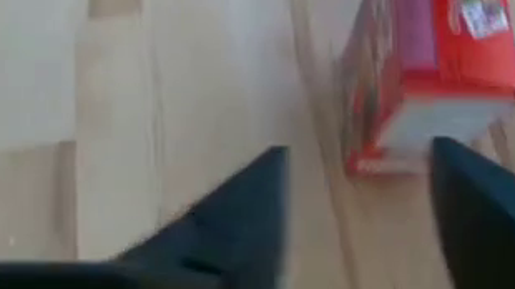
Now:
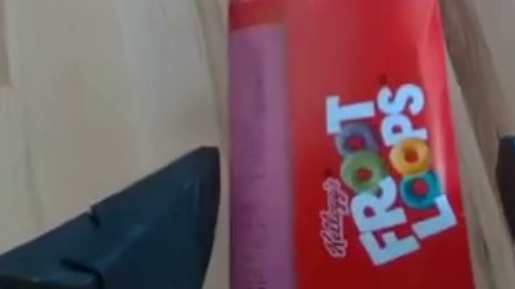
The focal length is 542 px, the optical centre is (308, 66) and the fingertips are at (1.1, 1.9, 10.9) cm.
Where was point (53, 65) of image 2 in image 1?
[177, 3]
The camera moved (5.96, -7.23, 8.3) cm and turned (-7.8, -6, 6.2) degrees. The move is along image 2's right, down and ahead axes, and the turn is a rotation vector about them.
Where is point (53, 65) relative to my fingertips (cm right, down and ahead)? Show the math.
In image 1: (177, 3)
Lens distortion: small
With the camera's turn undone = (177, 3) rotated by (7.8, 6, -6.2) degrees = (223, -60)
Parallax in x = 223 − 53 = 170 px
Pixels from centre = 223 − 308 = -85 px
Depth = (focal length × move right − pixels from centre × move ahead) / parallax = (542 × 5.96 − (-85) × 8.3) / 170 = (3230.32 − (-705.5)) / 170 = 3935.82 / 170 = 23.2 cm
Right of the camera = (x − centre x) × depth / focal length = (53 − 308) × 23.2 / 542 = -10.9 cm
Down from the camera = (y − centre y) × depth / focal length = (65 − 66) × 23.2 / 542 = 0.0 cm
Offset = (right, down, depth) − fingertips = (-10.9, 0.0, 23.2) − (1.1, 1.9, 10.9) = (-12.0, -1.9, 12.3) cm
Between the fingers? no
